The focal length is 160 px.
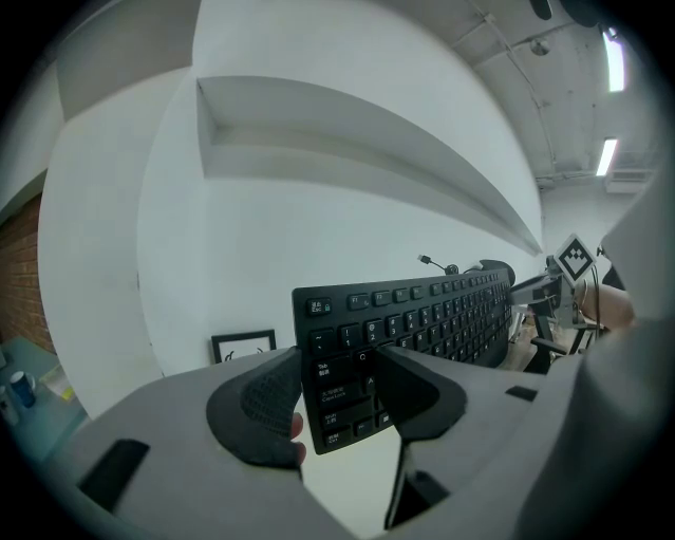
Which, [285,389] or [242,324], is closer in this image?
[285,389]

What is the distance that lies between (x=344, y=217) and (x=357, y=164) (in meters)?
0.17

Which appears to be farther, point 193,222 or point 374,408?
point 193,222

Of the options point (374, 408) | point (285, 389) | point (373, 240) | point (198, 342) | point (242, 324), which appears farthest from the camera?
point (373, 240)

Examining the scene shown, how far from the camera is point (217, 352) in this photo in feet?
0.96

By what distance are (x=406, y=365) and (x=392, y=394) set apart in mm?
24

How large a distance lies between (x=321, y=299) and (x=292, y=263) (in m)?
0.30

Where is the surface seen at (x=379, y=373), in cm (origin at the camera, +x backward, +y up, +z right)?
(-8.7, -6.4, 2.6)

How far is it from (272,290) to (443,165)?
2.243ft

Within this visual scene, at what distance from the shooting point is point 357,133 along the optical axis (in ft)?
1.14

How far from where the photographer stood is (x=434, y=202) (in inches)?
21.54

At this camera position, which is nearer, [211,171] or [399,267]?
[211,171]

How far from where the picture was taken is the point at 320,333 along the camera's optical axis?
0.09 m

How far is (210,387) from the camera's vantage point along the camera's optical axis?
4.3 cm

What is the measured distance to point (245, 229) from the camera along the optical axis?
12.95 inches

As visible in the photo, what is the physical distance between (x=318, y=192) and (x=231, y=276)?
293mm

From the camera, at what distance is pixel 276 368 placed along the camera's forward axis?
6.6cm

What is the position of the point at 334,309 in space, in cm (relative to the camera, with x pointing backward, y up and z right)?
(-9.7, -2.4, -0.2)

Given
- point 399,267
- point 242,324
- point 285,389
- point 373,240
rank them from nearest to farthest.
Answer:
point 285,389
point 242,324
point 373,240
point 399,267

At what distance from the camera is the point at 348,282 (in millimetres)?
440

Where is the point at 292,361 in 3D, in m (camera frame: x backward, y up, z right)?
(-0.077, -0.050, -0.024)

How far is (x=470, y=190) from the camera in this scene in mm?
582

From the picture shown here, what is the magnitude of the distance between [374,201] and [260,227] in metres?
0.33
